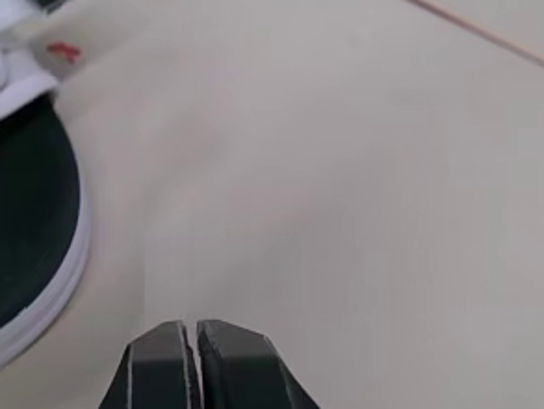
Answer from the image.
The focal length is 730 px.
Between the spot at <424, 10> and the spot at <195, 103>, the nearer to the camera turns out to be the spot at <195, 103>.
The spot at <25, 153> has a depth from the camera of 8 inches.
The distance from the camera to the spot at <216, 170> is 9 inches.
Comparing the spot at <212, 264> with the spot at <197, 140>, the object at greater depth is the spot at <197, 140>.
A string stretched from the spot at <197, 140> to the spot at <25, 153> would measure 2 inches.
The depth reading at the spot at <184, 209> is 8 inches.
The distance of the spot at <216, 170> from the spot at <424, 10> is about 5 inches.
